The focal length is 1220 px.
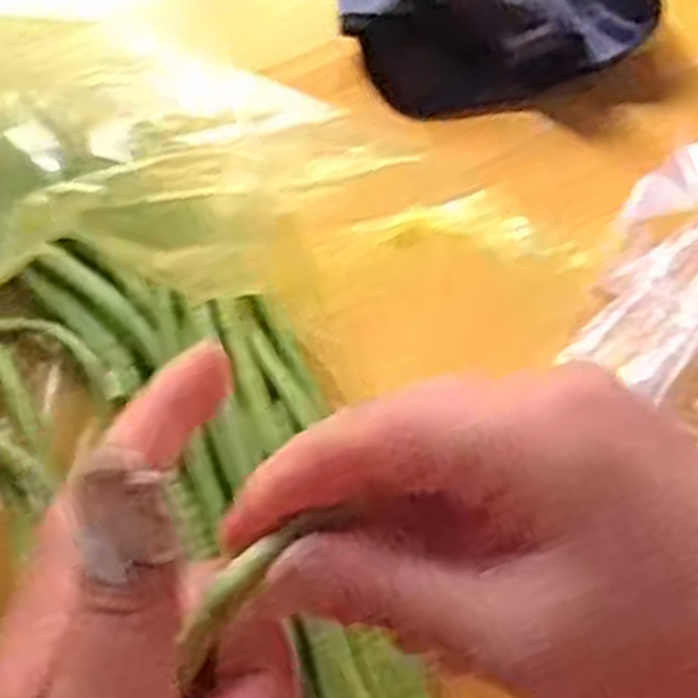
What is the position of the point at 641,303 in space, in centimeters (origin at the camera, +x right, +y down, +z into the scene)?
(10.4, -1.7, 43.6)

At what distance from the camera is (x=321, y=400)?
44.0 centimetres

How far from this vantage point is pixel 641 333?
43.6 centimetres

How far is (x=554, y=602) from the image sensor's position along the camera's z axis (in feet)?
0.84

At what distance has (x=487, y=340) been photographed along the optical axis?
0.46 metres

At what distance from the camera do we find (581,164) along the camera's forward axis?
0.52 meters

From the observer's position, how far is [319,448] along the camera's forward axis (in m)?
0.27

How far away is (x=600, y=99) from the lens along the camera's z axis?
529 mm

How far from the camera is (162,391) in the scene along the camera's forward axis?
0.29 meters

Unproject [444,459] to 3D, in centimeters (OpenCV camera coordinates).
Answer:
(2.0, 2.3, 26.2)

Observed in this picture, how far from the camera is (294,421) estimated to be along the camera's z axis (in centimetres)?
42.7

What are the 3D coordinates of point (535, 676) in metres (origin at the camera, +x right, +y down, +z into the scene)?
(0.039, 0.068, 0.259)

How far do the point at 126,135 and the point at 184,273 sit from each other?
4.2 centimetres

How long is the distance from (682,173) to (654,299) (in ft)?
0.21

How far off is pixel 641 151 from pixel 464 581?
302mm
